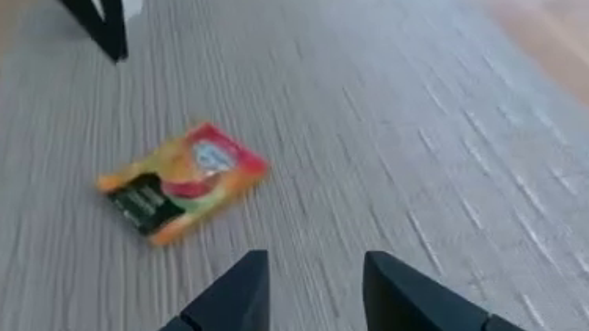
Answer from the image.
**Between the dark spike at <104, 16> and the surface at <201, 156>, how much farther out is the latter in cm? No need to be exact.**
6

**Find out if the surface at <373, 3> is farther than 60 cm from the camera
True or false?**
false

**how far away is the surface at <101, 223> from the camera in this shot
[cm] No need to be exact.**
26

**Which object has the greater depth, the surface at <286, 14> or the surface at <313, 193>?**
surface at <286, 14>

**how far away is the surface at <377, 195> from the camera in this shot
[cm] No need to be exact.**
27

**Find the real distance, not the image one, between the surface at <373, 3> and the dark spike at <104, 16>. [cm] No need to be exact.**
24

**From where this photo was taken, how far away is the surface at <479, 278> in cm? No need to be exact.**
23

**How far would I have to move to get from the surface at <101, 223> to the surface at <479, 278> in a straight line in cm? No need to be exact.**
19

